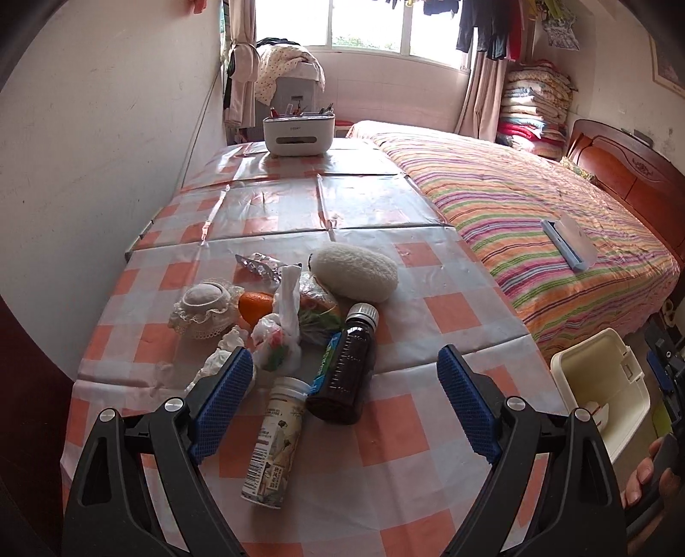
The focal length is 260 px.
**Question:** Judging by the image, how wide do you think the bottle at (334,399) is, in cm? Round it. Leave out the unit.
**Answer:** 4

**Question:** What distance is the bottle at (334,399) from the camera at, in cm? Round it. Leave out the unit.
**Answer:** 17

